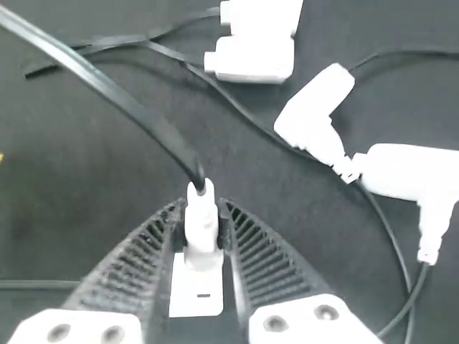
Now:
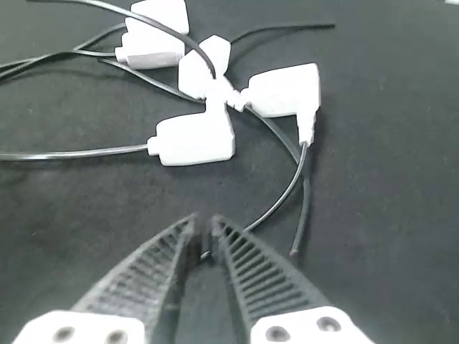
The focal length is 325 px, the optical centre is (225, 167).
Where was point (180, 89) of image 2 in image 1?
[274, 130]
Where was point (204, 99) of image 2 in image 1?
[302, 150]
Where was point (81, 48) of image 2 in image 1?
[160, 37]
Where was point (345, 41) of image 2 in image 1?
out of view
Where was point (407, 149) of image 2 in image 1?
out of view
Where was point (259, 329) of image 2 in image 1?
on the gripper
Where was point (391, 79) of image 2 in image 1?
out of view
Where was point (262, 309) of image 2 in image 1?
on the gripper
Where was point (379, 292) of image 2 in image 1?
out of view
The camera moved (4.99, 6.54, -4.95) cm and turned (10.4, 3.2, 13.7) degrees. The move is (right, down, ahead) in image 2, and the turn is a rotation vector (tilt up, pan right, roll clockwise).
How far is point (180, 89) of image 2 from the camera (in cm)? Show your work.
In image 1: (274, 130)
Lens distortion: small
With the camera's turn undone = (274, 130) rotated by (-10.4, -3.2, -13.7) degrees = (252, 180)
Shift in y = 180 - 89 = 91 px
Pixels from centre = 180 - 167 = 13 px
Depth = (focal length * move down - pixels from centre * move ahead) / shift = (325 * 6.54 - 13 * (-4.95)) / 91 = (2125.5 - (-64.35)) / 91 = 2189.85 / 91 = 24.1 cm
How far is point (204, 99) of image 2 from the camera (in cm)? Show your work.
In image 1: (302, 150)
Lens distortion: small
With the camera's turn undone = (302, 150) rotated by (-10.4, -3.2, -13.7) degrees = (284, 193)
Shift in y = 193 - 99 = 94 px
Pixels from centre = 193 - 167 = 26 px
Depth = (focal length * move down - pixels from centre * move ahead) / shift = (325 * 6.54 - 26 * (-4.95)) / 94 = (2125.5 - (-128.7)) / 94 = 2254.2 / 94 = 24.0 cm
